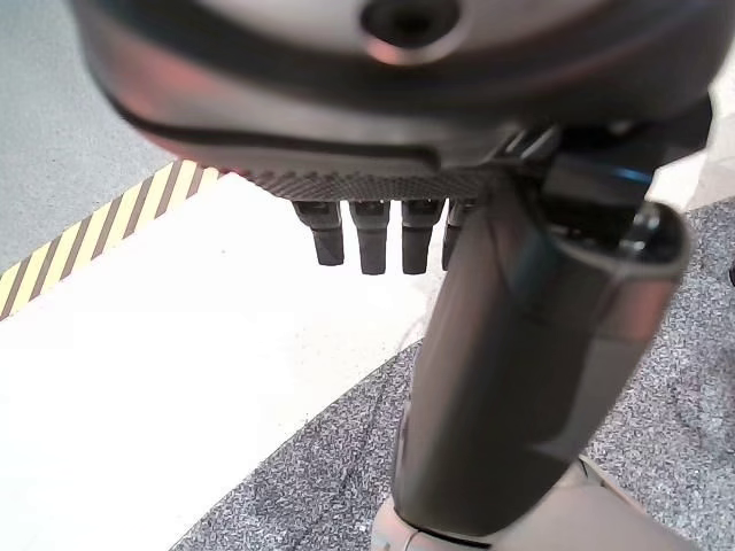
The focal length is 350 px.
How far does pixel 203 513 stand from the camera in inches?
18.53

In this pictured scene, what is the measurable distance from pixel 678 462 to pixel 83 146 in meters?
1.046

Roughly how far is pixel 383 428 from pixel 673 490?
36.2 cm

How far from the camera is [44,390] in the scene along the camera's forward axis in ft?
1.733

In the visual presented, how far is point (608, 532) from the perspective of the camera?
0.410ft

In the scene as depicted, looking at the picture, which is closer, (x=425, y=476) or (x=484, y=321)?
(x=484, y=321)

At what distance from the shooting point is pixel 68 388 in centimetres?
52.6

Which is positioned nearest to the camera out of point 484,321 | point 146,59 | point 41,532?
point 146,59

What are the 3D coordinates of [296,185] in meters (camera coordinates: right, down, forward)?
(-0.021, -0.024, 0.083)

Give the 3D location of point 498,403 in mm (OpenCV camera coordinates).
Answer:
(24, 25, 75)

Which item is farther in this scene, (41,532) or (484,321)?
(41,532)

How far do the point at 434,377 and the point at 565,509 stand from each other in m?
0.105

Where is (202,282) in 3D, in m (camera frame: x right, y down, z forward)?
(-0.286, -0.009, 0.548)

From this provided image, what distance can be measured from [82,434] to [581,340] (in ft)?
2.241

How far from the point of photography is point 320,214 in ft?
0.421

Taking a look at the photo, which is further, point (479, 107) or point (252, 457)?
point (252, 457)

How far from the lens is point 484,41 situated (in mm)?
46

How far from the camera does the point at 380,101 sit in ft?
0.169

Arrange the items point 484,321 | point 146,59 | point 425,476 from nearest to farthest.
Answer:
point 146,59, point 484,321, point 425,476

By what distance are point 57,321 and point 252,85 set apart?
0.715m

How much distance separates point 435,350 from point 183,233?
605 mm

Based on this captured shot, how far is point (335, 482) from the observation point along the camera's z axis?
0.465 meters

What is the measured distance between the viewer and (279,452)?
18.90 inches
